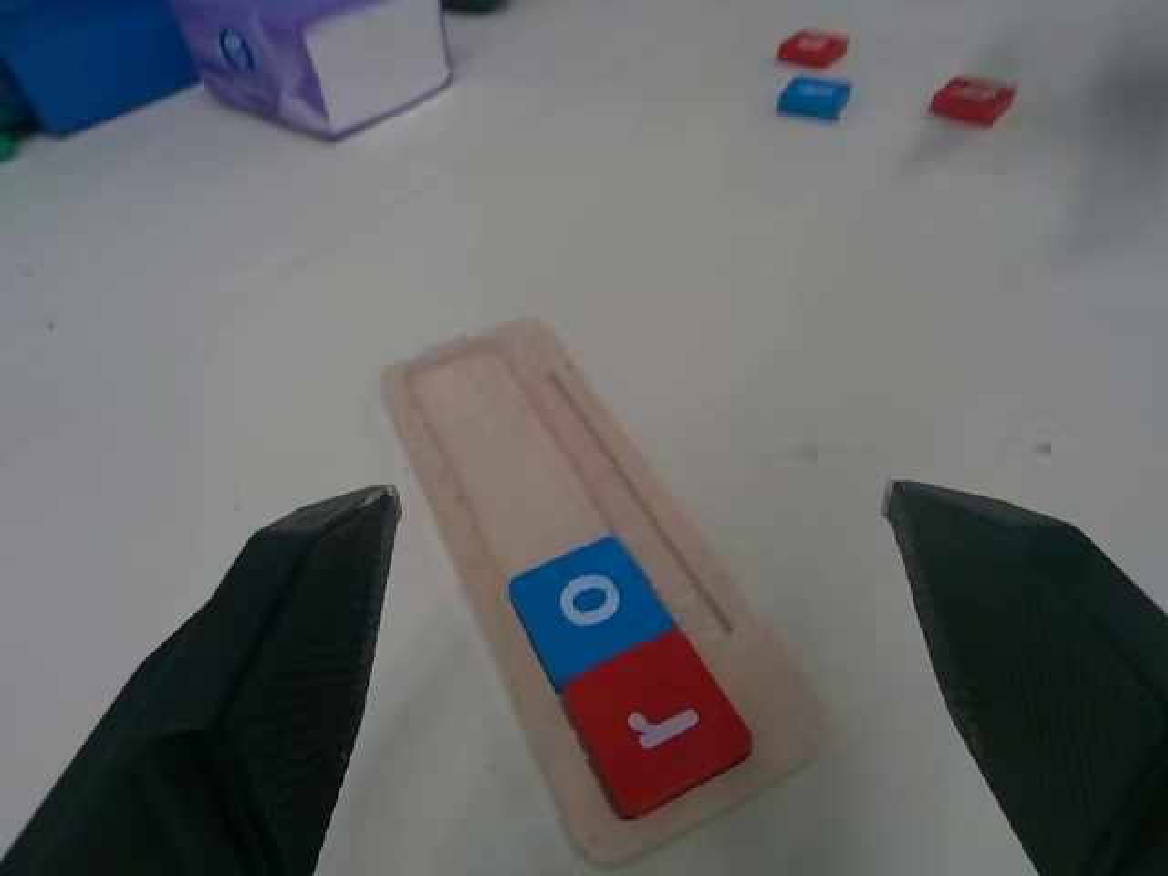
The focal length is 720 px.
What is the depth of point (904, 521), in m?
0.101
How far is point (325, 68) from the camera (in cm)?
38.9
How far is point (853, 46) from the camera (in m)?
0.442
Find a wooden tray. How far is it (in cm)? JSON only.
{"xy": [530, 473], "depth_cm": 22.4}
